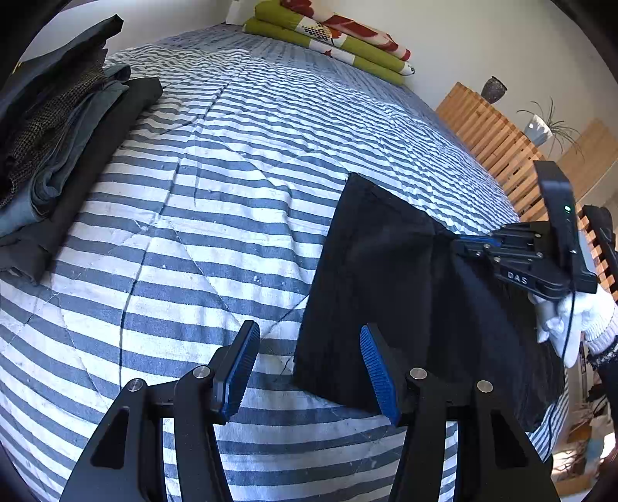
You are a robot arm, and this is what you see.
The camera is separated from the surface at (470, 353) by 0.18 m.
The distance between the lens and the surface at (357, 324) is 0.16 m.
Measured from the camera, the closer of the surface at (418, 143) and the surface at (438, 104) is the surface at (418, 143).
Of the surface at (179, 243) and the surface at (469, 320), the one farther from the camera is the surface at (469, 320).
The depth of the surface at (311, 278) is 0.17 m.
